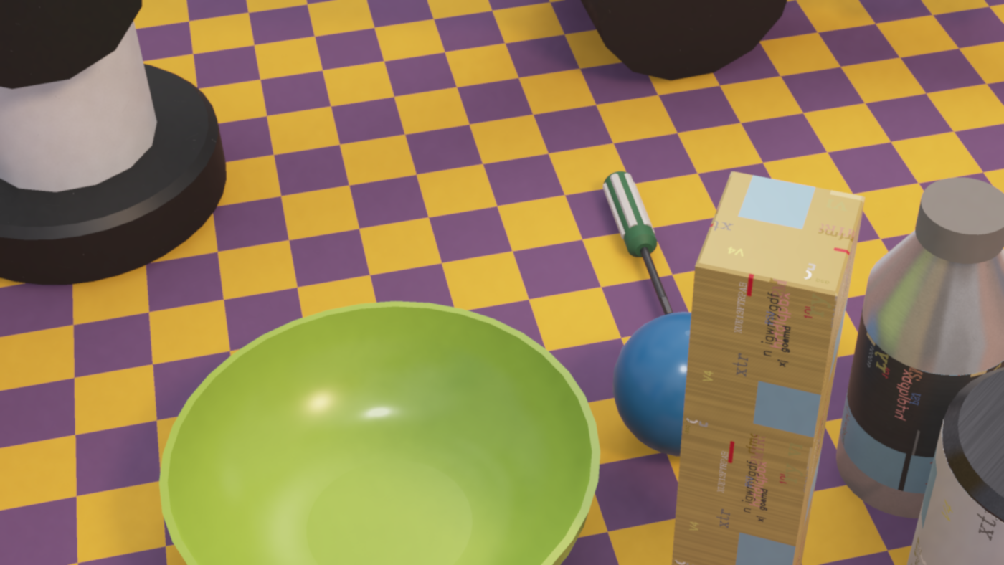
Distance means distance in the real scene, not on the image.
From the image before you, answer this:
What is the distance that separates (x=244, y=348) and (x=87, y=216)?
0.127 meters

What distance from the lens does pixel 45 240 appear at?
0.671 m

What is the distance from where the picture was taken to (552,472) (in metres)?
0.582

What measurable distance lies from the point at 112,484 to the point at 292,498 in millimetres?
75

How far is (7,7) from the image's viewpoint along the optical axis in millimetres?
604

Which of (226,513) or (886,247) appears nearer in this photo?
(226,513)

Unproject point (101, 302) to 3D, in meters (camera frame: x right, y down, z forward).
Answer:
(-0.180, 0.009, 0.685)

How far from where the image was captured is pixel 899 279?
52.8cm

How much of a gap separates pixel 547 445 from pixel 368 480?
0.072 metres

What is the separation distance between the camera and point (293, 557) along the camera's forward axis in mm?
573

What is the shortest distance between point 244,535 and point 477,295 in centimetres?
16.5

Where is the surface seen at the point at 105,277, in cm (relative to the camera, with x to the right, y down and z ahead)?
(-18.0, -0.2, 69.1)

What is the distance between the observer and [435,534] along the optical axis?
1.901 ft

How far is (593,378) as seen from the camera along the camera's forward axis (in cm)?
64.2

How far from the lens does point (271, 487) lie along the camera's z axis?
0.594 meters

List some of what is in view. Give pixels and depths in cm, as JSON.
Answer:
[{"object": "bottle", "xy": [923, 342], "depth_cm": 52.3}]

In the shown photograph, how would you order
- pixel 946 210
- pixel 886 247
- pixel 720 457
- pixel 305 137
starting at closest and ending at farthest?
1. pixel 720 457
2. pixel 946 210
3. pixel 886 247
4. pixel 305 137

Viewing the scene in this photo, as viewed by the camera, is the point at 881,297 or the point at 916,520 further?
the point at 916,520
